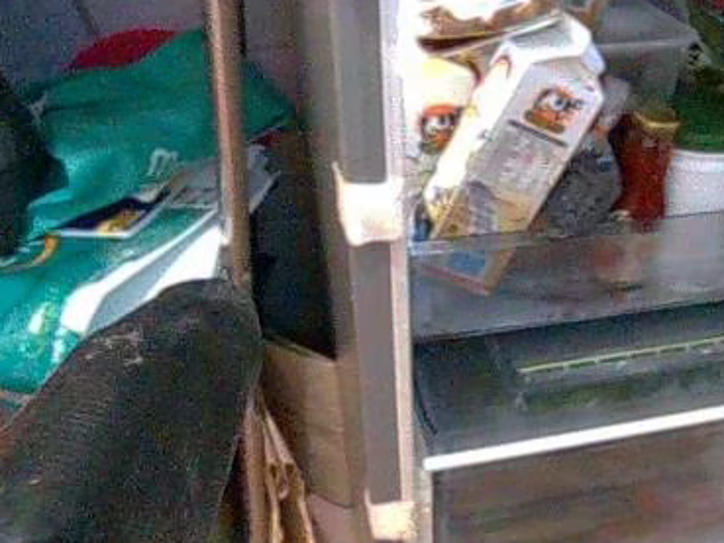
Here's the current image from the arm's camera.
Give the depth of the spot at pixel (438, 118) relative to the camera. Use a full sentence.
By my estimate, the spot at pixel (438, 118) is 660 mm from the camera.

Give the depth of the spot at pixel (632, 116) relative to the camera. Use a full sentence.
By my estimate, the spot at pixel (632, 116) is 618 mm from the camera.

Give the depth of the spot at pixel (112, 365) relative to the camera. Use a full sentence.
By my estimate, the spot at pixel (112, 365) is 76 mm from the camera.

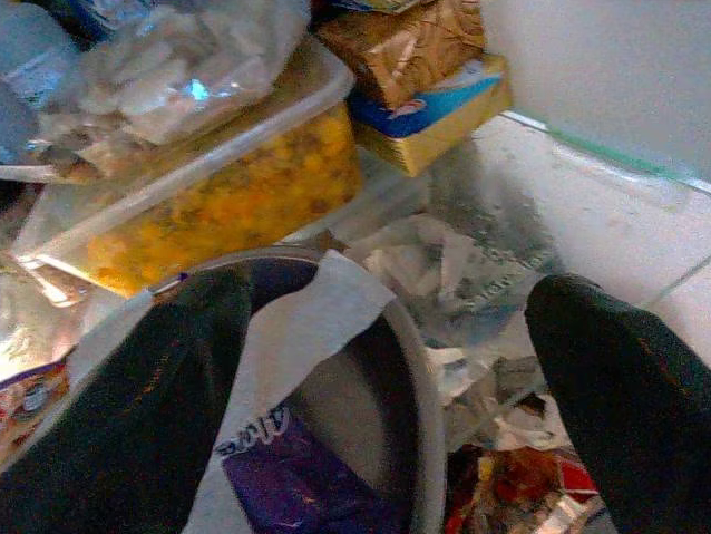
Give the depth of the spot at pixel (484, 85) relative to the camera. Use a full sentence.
By my estimate, the spot at pixel (484, 85) is 209 mm from the camera.

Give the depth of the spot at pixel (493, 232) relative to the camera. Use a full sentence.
By my estimate, the spot at pixel (493, 232) is 281 mm from the camera.

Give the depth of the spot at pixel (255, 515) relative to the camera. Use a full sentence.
By my estimate, the spot at pixel (255, 515) is 111 mm from the camera.

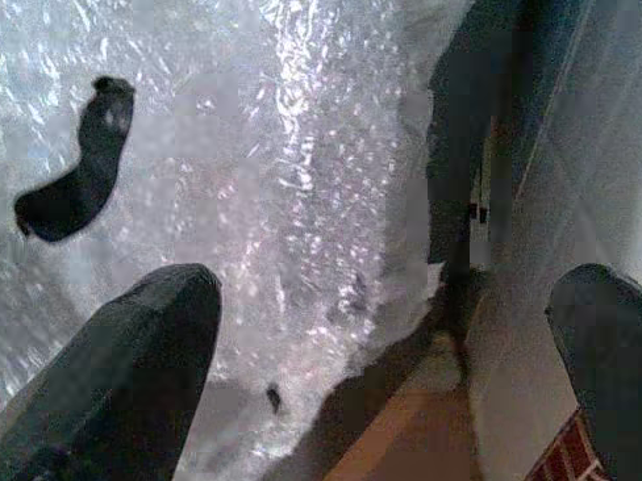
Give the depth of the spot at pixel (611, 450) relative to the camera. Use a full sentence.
By my estimate, the spot at pixel (611, 450) is 81 mm from the camera.

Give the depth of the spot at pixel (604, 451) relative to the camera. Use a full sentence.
By my estimate, the spot at pixel (604, 451) is 83 mm from the camera.

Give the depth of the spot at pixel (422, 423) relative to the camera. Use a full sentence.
By my estimate, the spot at pixel (422, 423) is 851 mm from the camera.

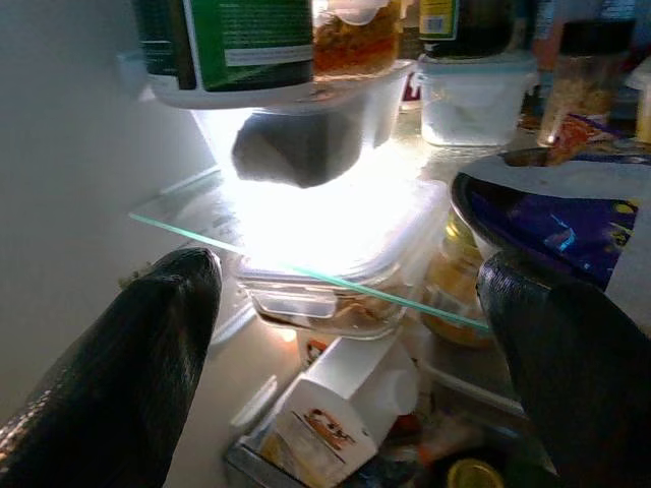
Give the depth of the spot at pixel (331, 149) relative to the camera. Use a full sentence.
By my estimate, the spot at pixel (331, 149) is 244 mm from the camera.

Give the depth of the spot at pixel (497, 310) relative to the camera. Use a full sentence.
By my estimate, the spot at pixel (497, 310) is 93 mm from the camera.

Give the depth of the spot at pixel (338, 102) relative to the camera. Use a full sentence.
By my estimate, the spot at pixel (338, 102) is 231 mm from the camera.

